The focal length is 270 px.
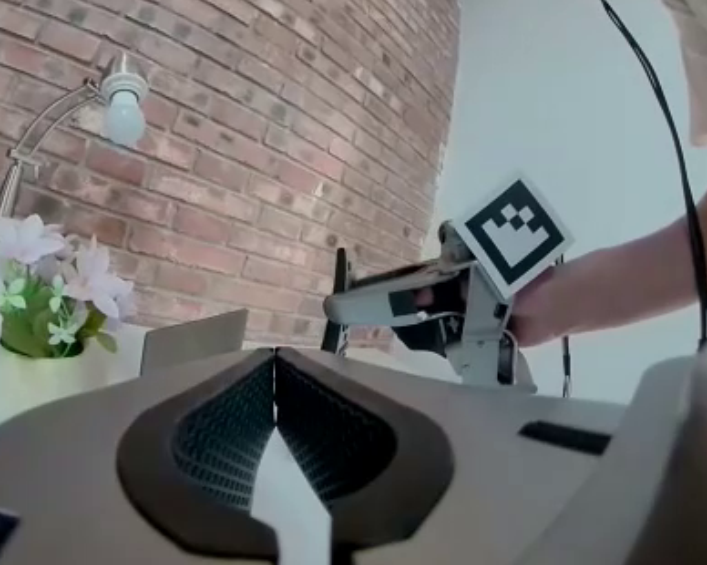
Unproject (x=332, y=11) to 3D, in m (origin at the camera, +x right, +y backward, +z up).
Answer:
(-0.006, -0.516, 0.701)

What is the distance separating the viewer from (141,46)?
0.883 feet

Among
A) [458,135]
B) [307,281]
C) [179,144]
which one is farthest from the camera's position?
[458,135]

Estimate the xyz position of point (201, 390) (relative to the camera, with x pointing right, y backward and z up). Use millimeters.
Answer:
(-43, -74, -35)

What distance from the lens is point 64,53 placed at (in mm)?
182

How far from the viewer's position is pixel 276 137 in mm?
522

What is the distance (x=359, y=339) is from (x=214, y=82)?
83.4 centimetres

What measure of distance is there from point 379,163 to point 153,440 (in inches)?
32.58

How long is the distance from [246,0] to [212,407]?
2.350 ft

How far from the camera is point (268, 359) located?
10.3cm

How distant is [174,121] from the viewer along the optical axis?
36.4 centimetres

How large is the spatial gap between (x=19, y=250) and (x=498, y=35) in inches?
61.47

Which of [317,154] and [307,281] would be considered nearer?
[317,154]

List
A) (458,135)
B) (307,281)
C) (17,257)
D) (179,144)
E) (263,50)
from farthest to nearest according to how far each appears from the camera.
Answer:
(458,135) → (307,281) → (263,50) → (179,144) → (17,257)

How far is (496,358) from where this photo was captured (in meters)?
0.215

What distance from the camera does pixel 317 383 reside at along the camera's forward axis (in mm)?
93

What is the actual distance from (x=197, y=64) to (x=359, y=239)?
604 millimetres

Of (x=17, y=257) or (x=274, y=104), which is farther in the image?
(x=274, y=104)

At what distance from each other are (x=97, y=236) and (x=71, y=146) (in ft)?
0.543

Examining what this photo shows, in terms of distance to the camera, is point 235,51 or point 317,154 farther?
point 317,154

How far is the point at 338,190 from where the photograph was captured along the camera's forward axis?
0.689 m

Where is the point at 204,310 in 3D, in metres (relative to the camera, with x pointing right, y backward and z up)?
(-0.304, -0.528, -0.071)

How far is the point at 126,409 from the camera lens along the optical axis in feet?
0.191
